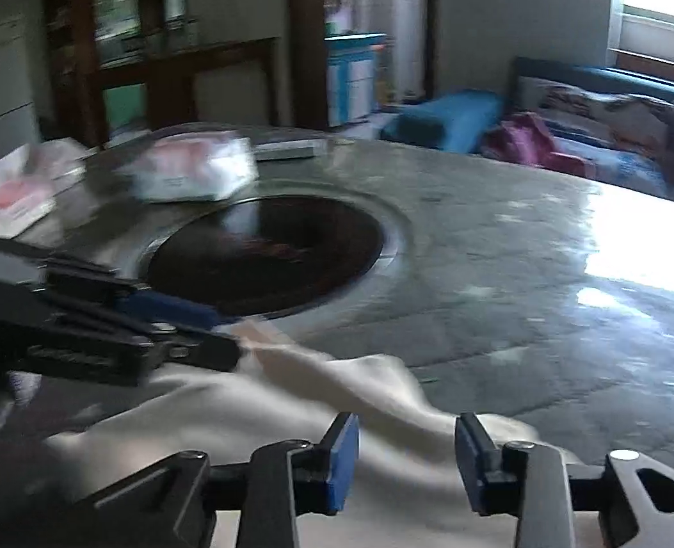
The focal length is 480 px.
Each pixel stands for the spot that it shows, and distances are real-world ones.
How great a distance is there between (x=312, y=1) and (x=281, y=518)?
272.4 centimetres

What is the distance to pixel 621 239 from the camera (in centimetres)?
40.2

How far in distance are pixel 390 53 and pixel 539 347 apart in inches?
175.30

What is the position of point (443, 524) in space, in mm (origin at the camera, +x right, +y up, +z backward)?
(41, -102, -170)

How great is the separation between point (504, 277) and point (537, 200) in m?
0.180

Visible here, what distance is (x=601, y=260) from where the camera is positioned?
0.370 meters

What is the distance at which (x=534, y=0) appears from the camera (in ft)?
5.428

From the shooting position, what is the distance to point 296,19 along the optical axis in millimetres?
2304

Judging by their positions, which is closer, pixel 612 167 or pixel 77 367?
pixel 77 367

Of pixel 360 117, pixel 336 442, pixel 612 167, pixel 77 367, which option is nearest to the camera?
pixel 336 442

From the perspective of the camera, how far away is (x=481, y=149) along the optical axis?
1.523 meters

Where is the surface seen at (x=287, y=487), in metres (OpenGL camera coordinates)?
(-0.010, -0.038, -0.080)

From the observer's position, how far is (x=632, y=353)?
266 millimetres

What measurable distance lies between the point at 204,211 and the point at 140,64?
2.392 meters

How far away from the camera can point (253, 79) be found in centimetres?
255.0

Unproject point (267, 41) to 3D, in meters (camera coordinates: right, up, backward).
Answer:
(-0.419, 1.285, -2.402)

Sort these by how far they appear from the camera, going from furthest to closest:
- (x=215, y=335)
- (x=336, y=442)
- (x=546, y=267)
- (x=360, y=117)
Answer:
1. (x=360, y=117)
2. (x=546, y=267)
3. (x=215, y=335)
4. (x=336, y=442)

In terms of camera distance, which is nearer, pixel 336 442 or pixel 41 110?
pixel 336 442

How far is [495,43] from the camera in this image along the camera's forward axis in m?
1.833

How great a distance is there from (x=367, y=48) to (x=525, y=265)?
3405mm

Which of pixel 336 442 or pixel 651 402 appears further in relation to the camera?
pixel 651 402

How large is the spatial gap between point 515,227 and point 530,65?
1647mm

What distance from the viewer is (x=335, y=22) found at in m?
3.573
